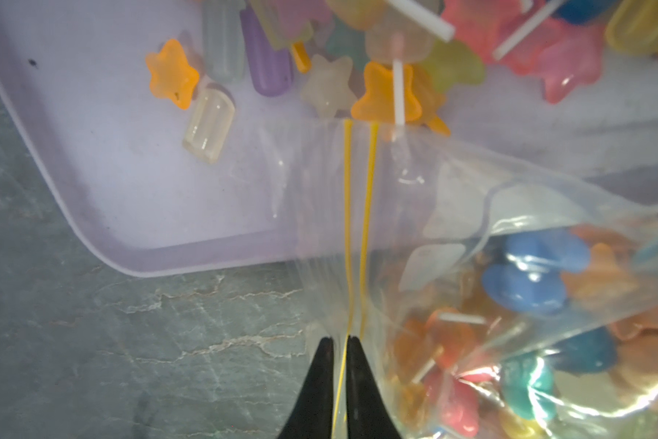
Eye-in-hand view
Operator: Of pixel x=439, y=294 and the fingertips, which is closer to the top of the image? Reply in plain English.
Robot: Pixel x=439, y=294 is nearer the top of the image than the fingertips.
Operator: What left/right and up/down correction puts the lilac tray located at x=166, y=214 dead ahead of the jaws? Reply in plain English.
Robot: 8.8 cm left and 3.2 cm up should do it.
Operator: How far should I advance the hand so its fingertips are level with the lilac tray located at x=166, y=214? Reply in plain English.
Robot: 4.8 cm more.
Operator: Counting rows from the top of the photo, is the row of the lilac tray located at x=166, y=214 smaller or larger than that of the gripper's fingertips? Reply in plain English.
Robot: The row number is smaller for the lilac tray located at x=166, y=214.
